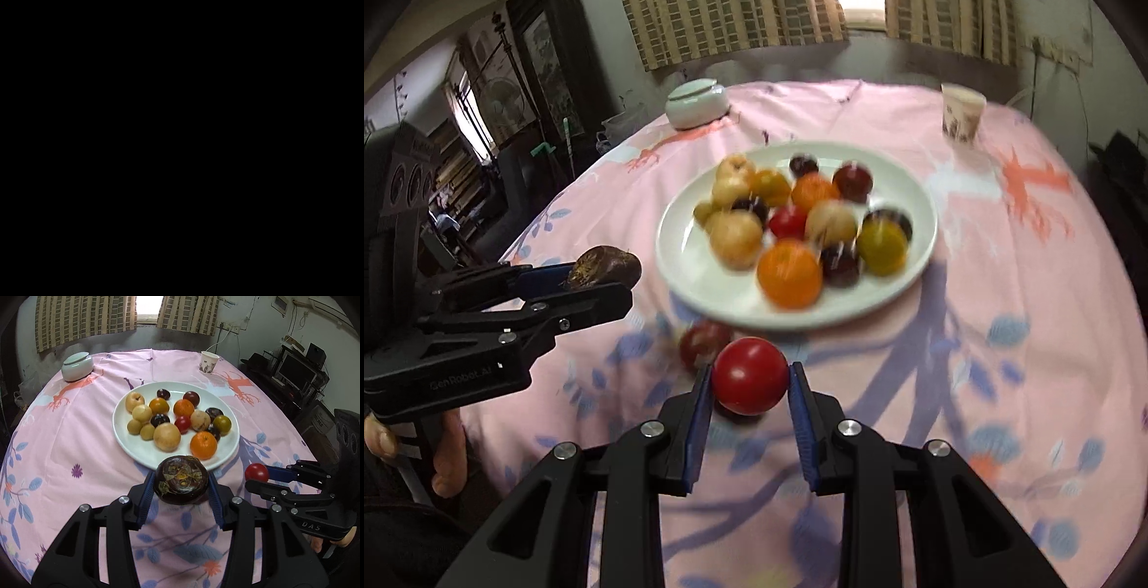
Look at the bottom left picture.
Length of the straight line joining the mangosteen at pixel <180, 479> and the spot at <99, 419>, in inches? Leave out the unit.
9.9
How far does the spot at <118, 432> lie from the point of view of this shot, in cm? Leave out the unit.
21.5
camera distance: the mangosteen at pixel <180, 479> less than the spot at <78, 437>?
Yes.
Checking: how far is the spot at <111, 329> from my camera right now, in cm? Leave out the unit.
66.8
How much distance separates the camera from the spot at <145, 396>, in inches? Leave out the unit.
12.2
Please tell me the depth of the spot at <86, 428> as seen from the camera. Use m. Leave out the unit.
0.245
